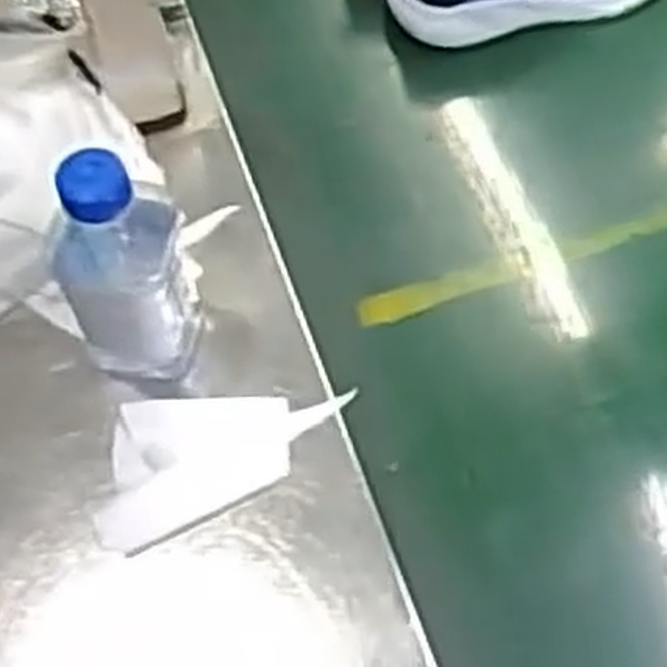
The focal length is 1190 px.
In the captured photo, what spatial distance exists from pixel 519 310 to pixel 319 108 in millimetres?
204

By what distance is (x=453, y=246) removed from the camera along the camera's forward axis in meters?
0.729

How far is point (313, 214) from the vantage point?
2.452 ft

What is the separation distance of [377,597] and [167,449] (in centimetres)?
13.4

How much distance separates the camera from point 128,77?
703 mm

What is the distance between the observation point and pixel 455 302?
709 mm

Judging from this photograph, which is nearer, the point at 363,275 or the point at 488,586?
the point at 488,586

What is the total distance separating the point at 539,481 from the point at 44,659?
0.885 ft

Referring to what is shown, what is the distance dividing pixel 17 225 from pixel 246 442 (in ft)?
0.578

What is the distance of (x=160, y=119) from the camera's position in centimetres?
73.4

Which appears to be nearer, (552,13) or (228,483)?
(228,483)

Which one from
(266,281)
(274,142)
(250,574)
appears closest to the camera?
(250,574)

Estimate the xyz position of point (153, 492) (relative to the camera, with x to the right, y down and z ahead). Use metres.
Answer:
(-0.092, 0.082, 0.632)

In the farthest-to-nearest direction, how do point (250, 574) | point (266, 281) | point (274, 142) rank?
point (274, 142) > point (266, 281) > point (250, 574)

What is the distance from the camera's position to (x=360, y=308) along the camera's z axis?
0.713m

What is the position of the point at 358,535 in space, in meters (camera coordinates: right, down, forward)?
(0.013, 0.103, 0.622)

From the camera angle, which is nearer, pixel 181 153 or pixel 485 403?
pixel 485 403

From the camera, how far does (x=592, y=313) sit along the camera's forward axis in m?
0.700

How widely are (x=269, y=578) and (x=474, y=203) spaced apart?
268mm

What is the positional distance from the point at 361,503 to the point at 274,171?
245 mm

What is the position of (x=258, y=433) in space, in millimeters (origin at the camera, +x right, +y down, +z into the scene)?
(-39, 53, 644)

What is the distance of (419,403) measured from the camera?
67.8cm

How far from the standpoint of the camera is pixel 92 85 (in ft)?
2.307
